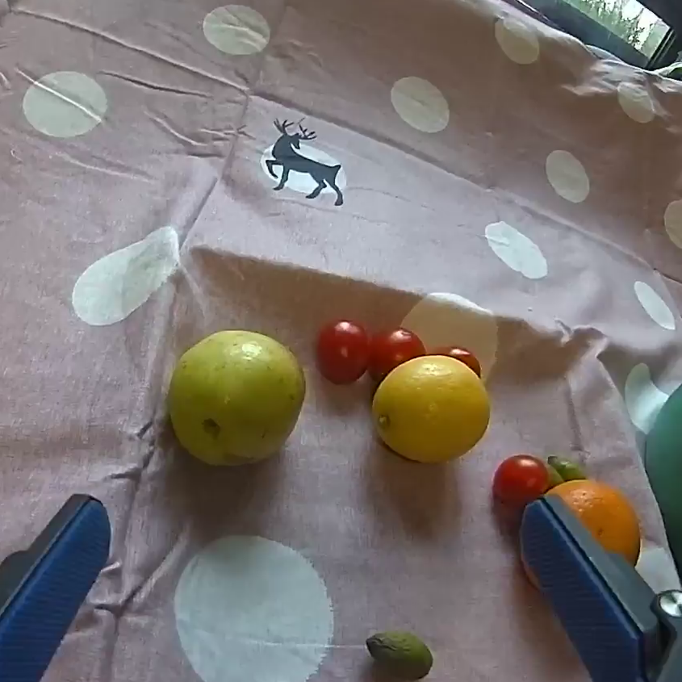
Consider the orange at (600, 506). Is the yellow lemon at (430, 407) to its right or its left in the image?
Answer: left
Moving the yellow lemon at (430, 407) toward the yellow-green fruit at (237, 389): is that a move to the left or to the right in this view?
Answer: left
Down or up in the picture: which way must the yellow-green fruit at (237, 389) go to end up at the orange at (600, 506)?
Answer: down
